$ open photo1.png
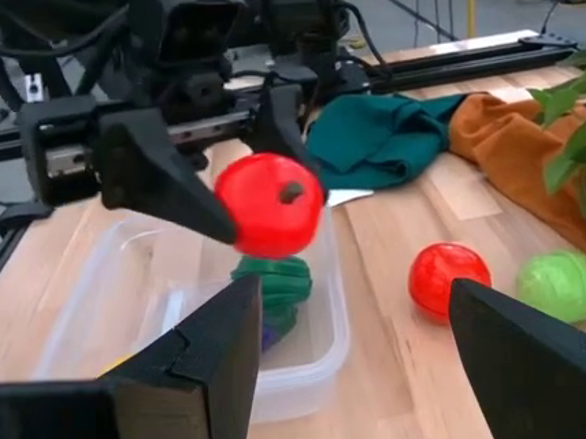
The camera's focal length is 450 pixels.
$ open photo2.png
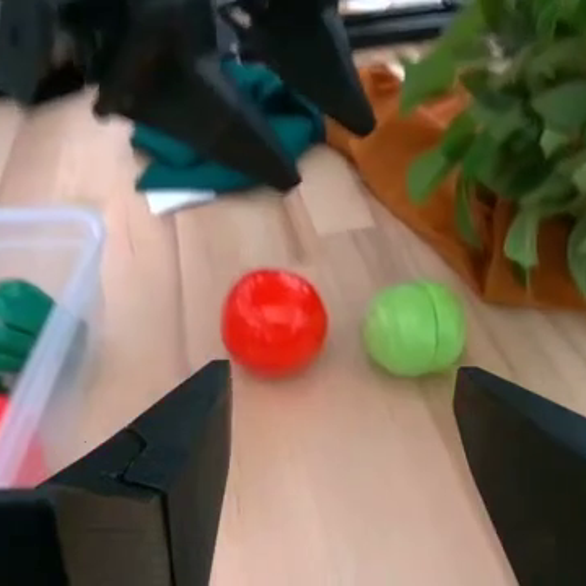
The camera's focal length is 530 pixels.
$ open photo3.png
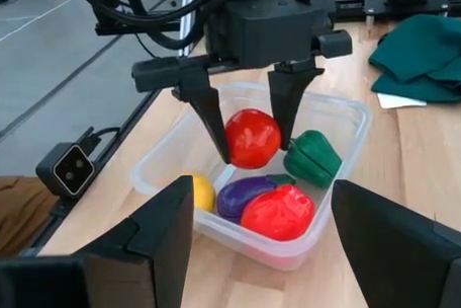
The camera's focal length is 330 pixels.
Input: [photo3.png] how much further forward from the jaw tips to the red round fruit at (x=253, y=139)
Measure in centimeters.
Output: 16.9
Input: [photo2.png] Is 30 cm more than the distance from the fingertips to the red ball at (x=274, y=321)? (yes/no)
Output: Yes.
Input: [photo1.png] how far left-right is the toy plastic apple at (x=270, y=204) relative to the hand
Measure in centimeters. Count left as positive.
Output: 3.0
